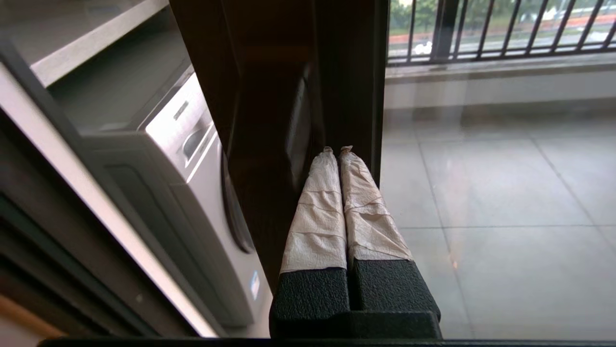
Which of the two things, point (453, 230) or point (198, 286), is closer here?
point (198, 286)

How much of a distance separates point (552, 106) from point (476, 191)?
0.86 m

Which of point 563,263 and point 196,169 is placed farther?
point 563,263

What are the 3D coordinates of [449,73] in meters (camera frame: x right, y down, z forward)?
(0.767, -0.566, 1.700)

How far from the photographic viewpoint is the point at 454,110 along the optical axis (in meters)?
1.83

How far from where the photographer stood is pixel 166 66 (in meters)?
0.73

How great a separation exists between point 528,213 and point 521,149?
1.391 ft

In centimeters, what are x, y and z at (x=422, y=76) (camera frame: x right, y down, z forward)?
(62.1, -54.9, 171.3)

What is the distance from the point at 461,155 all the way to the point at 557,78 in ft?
2.33

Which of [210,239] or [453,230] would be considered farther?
[453,230]

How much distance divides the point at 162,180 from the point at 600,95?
228.6 centimetres

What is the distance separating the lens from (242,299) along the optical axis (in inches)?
36.49

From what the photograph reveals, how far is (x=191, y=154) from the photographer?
0.62m

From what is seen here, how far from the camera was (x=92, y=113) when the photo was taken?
1.952 feet

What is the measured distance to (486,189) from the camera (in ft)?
4.77

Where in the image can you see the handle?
(298, 126)

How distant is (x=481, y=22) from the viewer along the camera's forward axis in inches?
64.64

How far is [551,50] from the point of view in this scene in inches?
67.37
